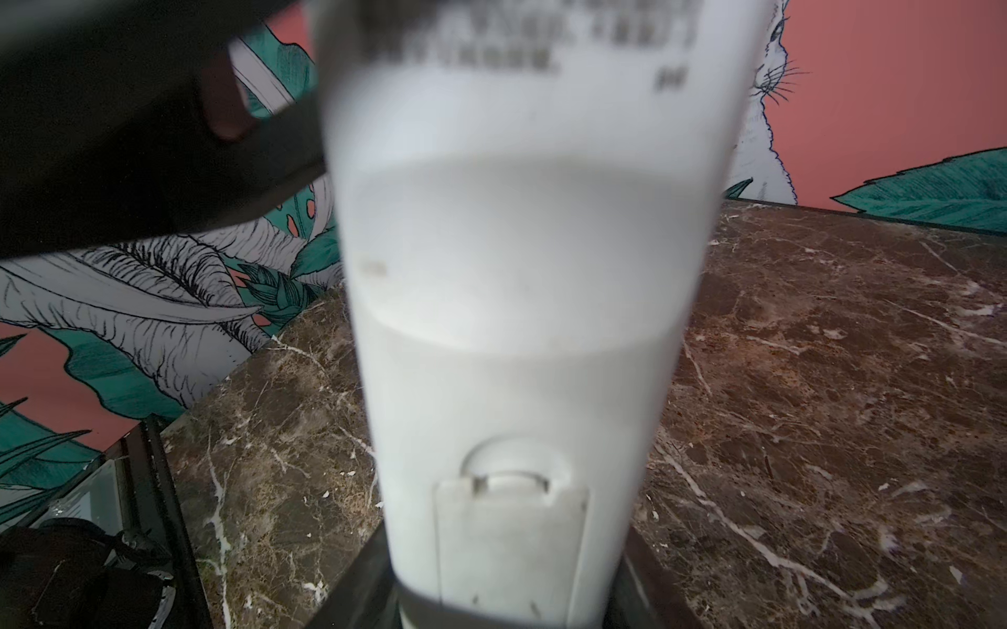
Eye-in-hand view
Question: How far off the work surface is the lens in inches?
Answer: 12.8

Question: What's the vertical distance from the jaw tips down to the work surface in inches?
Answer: 8.9

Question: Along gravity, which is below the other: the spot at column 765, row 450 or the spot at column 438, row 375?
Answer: spot at column 765, row 450

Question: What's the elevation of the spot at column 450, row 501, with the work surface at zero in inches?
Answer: 10.7

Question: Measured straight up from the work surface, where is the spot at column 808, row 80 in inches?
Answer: 4.6

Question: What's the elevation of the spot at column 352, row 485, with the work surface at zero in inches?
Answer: 0.0

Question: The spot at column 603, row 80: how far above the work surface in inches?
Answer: 12.3

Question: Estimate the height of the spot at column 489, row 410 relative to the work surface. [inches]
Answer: 11.2

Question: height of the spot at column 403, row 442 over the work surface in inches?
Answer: 11.0

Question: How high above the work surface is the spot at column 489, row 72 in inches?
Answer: 12.4

